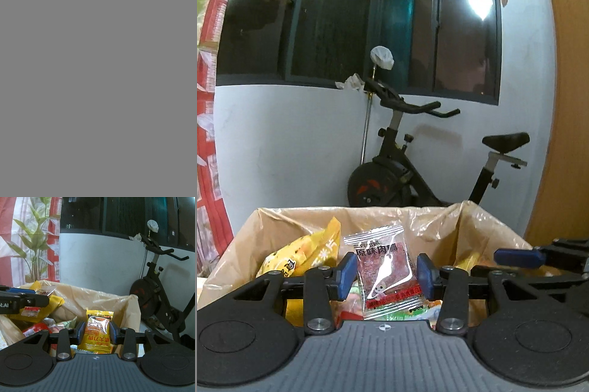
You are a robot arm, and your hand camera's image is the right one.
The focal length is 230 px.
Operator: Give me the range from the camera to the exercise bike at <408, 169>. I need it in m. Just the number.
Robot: 1.266
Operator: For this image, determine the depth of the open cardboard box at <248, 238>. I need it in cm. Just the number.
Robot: 18.9
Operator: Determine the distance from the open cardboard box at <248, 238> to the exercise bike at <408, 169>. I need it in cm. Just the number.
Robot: 111.8
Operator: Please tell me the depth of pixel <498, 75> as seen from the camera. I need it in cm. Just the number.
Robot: 110.8
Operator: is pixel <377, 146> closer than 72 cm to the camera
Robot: No
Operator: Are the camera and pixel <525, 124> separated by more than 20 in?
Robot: Yes
